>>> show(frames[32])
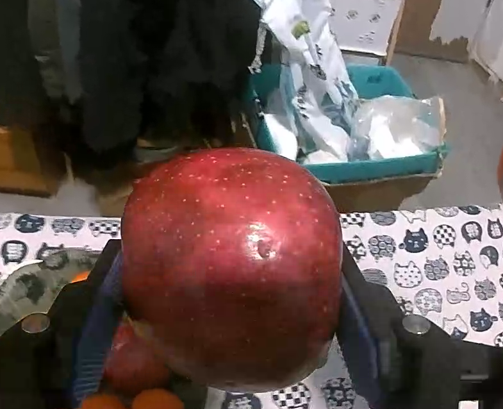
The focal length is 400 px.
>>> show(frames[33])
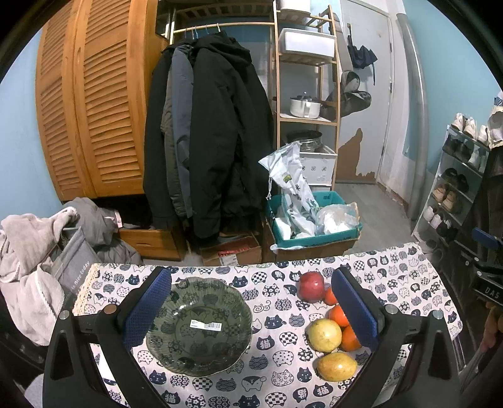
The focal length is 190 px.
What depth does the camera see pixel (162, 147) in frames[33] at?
approximately 579 millimeters
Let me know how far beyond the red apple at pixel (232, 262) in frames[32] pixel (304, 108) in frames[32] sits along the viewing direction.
approximately 561 millimeters
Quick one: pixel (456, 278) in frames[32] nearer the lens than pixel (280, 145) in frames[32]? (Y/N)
Y
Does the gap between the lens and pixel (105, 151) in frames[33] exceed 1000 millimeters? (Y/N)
N
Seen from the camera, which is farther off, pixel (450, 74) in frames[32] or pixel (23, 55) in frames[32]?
pixel (450, 74) in frames[32]
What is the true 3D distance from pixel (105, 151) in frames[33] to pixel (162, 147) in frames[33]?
approximately 324 millimeters
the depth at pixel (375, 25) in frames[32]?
approximately 765 millimeters
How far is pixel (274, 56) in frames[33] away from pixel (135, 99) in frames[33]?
approximately 650 millimeters
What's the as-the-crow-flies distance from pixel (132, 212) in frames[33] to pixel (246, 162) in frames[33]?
approximately 721 millimeters
